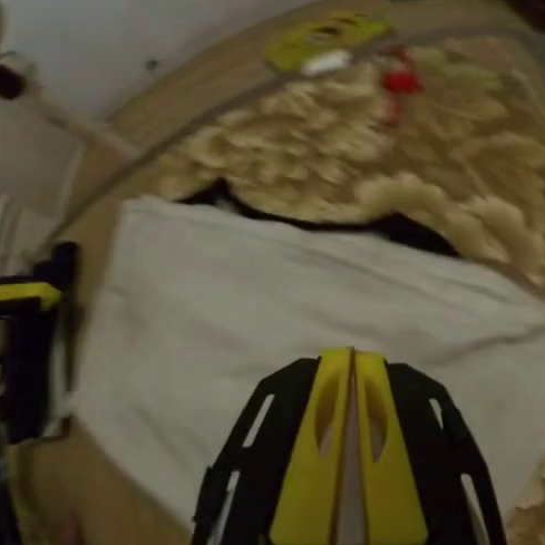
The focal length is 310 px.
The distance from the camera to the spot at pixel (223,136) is 49 cm.
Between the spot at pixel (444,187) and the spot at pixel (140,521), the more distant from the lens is the spot at pixel (140,521).
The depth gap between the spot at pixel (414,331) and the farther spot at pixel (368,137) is 10 cm.
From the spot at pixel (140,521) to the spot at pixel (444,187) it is 57 cm.
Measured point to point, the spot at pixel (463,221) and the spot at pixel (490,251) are 4 cm apart.
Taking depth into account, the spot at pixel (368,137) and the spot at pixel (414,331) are 24 cm apart.
